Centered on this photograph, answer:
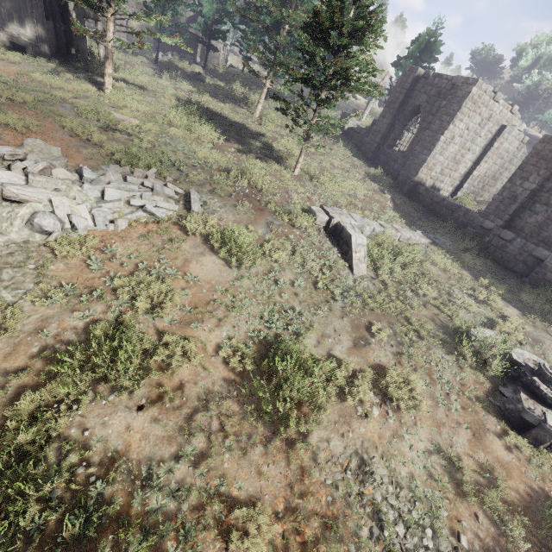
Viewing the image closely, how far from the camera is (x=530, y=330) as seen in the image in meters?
10.0

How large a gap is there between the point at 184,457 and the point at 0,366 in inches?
133

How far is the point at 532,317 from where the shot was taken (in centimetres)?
1065

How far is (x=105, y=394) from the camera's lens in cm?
465

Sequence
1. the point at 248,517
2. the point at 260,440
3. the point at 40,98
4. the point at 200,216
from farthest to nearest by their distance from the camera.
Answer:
1. the point at 40,98
2. the point at 200,216
3. the point at 260,440
4. the point at 248,517

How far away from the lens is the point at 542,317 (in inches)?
419

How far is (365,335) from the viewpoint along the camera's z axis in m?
7.84

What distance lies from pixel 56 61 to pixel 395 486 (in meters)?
23.9

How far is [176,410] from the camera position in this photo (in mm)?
4914

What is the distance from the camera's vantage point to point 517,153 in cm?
2103

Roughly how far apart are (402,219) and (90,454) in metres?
15.5

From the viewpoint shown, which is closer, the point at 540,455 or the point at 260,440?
the point at 260,440

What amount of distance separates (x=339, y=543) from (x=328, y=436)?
1.53 metres

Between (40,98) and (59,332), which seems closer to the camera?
(59,332)

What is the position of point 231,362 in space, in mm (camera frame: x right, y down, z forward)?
(-924, 1803, 5742)

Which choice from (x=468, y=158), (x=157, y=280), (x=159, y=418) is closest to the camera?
(x=159, y=418)

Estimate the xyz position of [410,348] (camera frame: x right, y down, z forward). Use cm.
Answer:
(383, 205, 788)

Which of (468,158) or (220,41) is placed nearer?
(468,158)

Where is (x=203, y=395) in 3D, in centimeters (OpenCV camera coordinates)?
(-137, 228, 526)

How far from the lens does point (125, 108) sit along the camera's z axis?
13688 millimetres

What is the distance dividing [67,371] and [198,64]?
131ft

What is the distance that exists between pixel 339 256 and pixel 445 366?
15.7 feet

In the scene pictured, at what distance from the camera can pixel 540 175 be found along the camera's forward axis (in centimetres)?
1306
